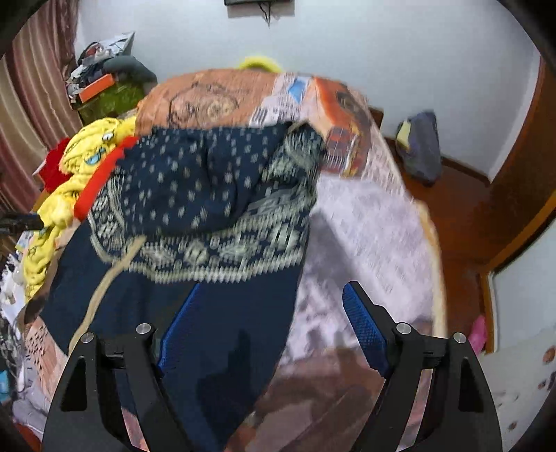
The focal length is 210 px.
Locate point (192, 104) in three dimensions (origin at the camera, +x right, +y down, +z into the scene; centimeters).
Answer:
(-23.3, -36.9, 51.9)

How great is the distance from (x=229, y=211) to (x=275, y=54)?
4.211 ft

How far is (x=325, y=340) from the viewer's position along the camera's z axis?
0.183 m

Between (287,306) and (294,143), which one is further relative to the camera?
(294,143)

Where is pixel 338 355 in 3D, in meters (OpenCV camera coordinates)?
(0.064, 0.119, 0.172)

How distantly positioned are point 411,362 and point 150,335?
0.304 feet

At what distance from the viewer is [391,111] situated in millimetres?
1094

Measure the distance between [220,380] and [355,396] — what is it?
0.125 metres

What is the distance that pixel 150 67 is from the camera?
3.603 feet

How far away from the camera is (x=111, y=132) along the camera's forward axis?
454 millimetres

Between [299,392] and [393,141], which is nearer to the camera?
[299,392]

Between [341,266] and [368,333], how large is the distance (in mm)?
165

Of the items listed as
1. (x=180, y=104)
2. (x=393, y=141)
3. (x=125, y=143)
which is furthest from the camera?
(x=393, y=141)

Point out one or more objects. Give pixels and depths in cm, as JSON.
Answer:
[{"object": "bed", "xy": [375, 226], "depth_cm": 26.7}]

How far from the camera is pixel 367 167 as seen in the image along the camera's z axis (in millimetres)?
412

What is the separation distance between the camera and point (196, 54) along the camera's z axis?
1.028 metres

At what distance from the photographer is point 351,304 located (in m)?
0.096

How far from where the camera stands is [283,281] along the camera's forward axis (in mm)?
210
